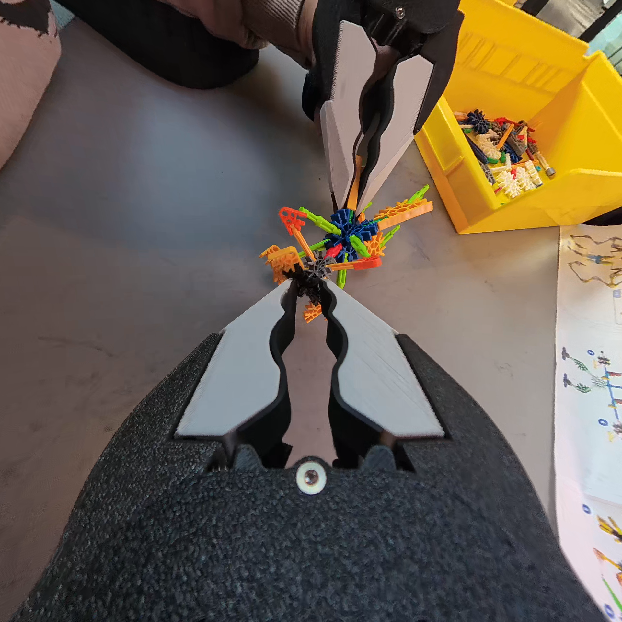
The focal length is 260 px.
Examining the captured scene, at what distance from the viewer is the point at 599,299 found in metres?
0.32

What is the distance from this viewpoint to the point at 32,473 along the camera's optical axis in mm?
120

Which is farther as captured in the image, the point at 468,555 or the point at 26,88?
the point at 26,88

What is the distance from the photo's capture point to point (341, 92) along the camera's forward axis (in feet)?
0.51

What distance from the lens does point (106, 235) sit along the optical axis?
16.4 centimetres

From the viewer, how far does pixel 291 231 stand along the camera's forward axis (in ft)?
0.50

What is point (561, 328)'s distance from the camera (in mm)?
294

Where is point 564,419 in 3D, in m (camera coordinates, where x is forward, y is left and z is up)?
(0.248, -0.241, -0.103)

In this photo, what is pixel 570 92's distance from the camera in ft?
1.22

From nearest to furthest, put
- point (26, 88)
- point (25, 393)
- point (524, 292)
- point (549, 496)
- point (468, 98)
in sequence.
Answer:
point (25, 393), point (26, 88), point (549, 496), point (524, 292), point (468, 98)

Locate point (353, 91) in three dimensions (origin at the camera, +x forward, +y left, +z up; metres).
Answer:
(0.156, -0.025, 0.131)

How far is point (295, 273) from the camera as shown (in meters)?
0.15

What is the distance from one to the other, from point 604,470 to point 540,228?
11.13 inches

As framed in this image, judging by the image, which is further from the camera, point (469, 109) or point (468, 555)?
point (469, 109)

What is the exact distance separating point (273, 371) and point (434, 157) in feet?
1.02

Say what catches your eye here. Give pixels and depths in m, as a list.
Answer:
- yellow bin (572, 188): 0.222 m
- model (336, 241): 0.171 m

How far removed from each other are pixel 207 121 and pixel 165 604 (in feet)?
0.91

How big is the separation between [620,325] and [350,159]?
1.215 ft
